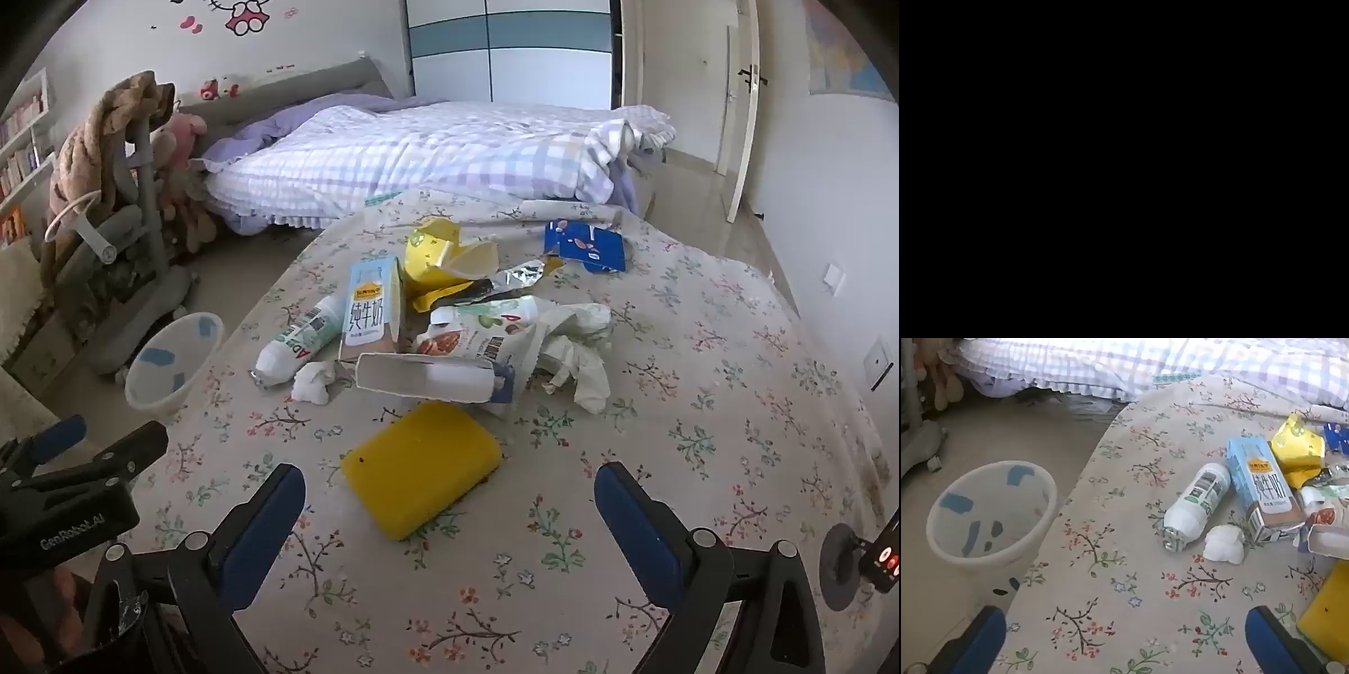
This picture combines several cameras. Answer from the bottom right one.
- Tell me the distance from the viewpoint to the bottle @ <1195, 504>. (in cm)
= 25.2
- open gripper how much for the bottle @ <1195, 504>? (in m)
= 0.034
